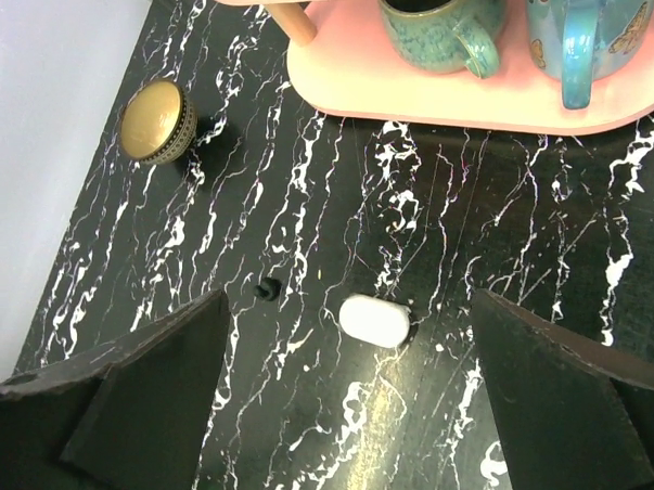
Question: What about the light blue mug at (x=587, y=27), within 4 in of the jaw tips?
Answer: no

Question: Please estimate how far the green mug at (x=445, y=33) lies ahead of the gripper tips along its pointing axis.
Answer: Roughly 25.9 cm.

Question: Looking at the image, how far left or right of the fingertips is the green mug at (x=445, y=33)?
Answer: 7.7 cm to the right, roughly.

